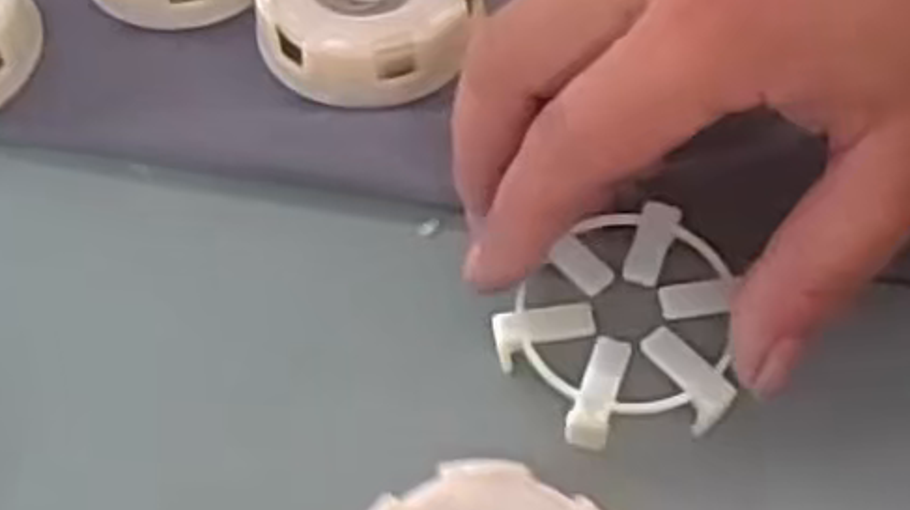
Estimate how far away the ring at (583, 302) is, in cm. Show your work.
Opposite edges: (601, 215), (601, 450)
True size ~ 5.4 cm
Apparent size = 450 - 215 = 235 px
Focal length ~ 1260 px
Distance from the camera = focal length * true size / apparent size = 1260 * 5.4 / 235 = 29.0 cm
